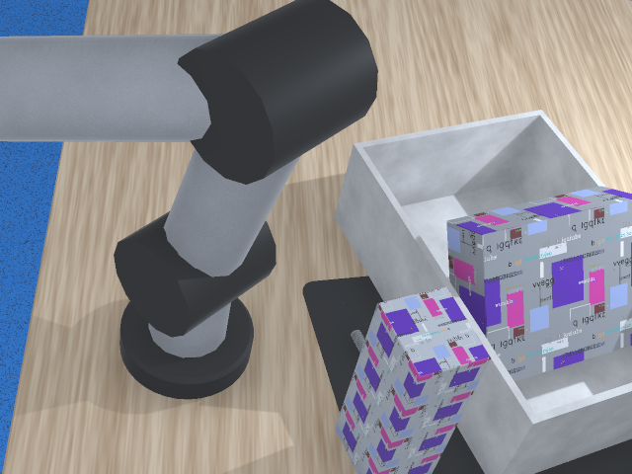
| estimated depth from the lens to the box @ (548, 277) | 3.3 ft |
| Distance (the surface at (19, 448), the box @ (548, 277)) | 1.8 ft |
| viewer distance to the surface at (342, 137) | 4.2 ft |
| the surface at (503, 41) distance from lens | 4.9 ft |
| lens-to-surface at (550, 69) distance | 4.8 ft |
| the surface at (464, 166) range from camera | 4.0 ft |
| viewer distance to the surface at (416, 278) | 3.4 ft |
